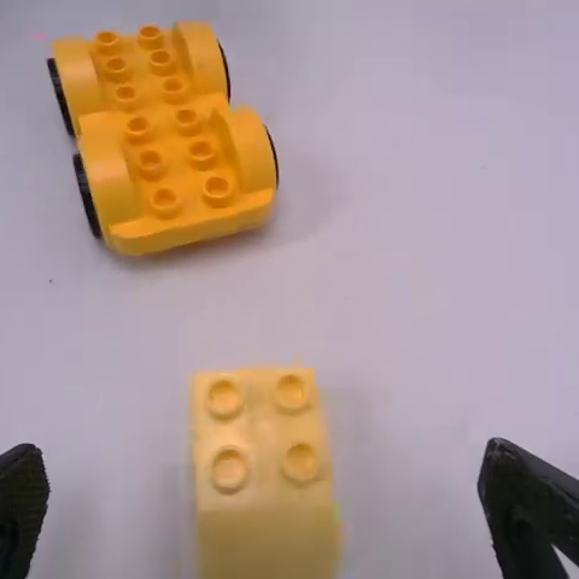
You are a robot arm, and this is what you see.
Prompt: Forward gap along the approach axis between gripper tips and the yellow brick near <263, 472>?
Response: 0.6cm.

